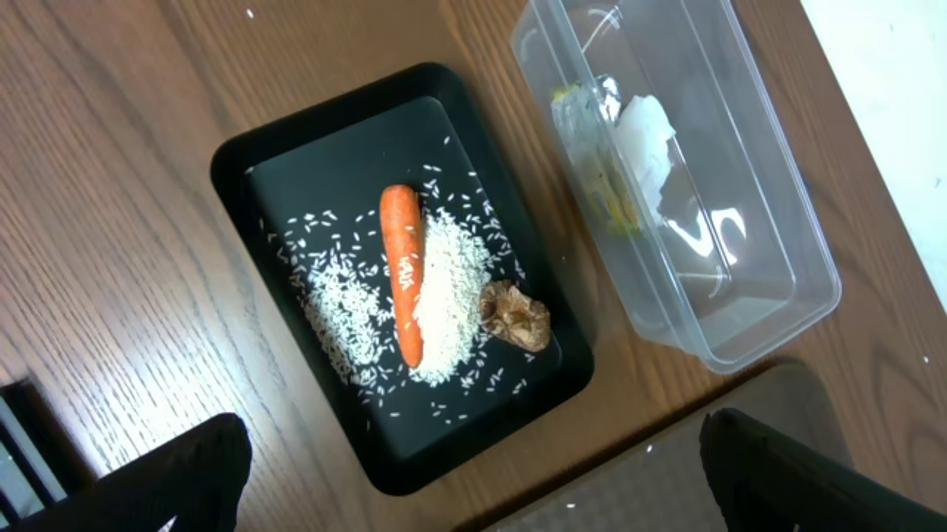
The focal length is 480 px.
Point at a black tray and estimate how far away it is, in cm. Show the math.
Pixel: (314, 163)
Opposite edges: (322, 104), (495, 441)
Span in the image = √((495 − 322)² + (441 − 104)²) = 379 px
Actual span ≈ 28.5 cm
Depth = focal length × actual span ÷ span in the image = 480 × 28.5 ÷ 379 = 36.1 cm
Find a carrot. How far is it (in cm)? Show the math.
Pixel: (400, 213)
Opposite edges: (395, 185), (421, 359)
Span in the image = √((421 − 395)² + (359 − 185)²) = 176 px
Actual span ≈ 13.2 cm
Depth = focal length × actual span ÷ span in the image = 480 × 13.2 ÷ 176 = 36.0 cm
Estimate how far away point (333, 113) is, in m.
0.353
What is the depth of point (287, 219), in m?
0.357
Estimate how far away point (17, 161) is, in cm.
32.0
